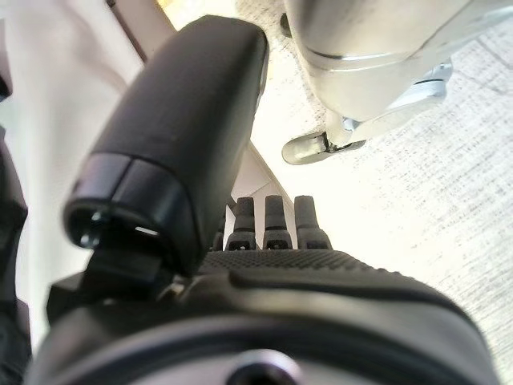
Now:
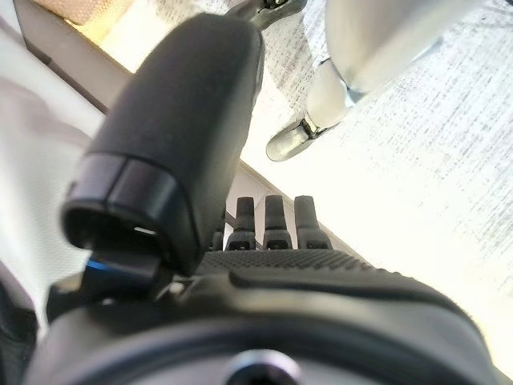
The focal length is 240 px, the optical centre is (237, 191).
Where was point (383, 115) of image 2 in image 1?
[404, 150]
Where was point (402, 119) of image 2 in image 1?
[421, 160]
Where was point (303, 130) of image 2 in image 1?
[323, 141]
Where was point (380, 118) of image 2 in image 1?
[399, 152]
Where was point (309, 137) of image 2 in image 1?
[326, 150]
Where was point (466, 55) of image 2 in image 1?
[500, 118]
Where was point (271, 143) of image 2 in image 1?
[289, 144]
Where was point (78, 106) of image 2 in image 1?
[123, 48]
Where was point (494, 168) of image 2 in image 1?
[496, 235]
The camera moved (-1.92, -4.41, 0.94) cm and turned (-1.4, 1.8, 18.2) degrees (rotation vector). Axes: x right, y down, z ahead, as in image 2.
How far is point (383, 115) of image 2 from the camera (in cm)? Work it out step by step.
Same point in image 1: (404, 150)
Lens distortion: small
Corrected for the turn = (404, 150) rotated by (1.4, -1.8, -18.2) degrees = (373, 97)
Shift in y = 97 - 115 = -18 px
Pixels from centre = 97 - 191 = -94 px
Depth = (focal length * move down - pixels from centre * move ahead) / shift = (240 * (-4.41) - (-94) * 0.94) / (-18) = (-1058.4 - (-88.36)) / (-18) = -970.04 / (-18) = 53.9 cm
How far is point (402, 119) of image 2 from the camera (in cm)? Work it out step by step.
Same point in image 1: (421, 160)
Lens distortion: small
Corrected for the turn = (421, 160) rotated by (1.4, -1.8, -18.2) degrees = (391, 101)
Shift in y = 101 - 119 = -18 px
Pixels from centre = 101 - 191 = -90 px
Depth = (focal length * move down - pixels from centre * move ahead) / shift = (240 * (-4.41) - (-90) * 0.94) / (-18) = (-1058.4 - (-84.6)) / (-18) = -973.8 / (-18) = 54.1 cm
